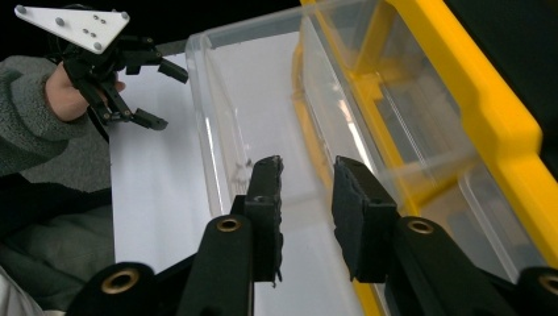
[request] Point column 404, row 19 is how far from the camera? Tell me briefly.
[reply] It's roughly 0.161 m from the lens.
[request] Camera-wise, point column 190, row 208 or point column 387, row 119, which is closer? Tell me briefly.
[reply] Point column 387, row 119, by the look of it.
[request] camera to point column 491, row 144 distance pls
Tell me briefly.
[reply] I'd say 0.114 m.
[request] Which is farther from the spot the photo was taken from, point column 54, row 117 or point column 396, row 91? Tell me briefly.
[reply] It's point column 54, row 117.
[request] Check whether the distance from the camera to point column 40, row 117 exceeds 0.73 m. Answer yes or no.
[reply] no
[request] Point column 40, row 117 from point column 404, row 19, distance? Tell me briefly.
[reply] Just about 0.411 m.
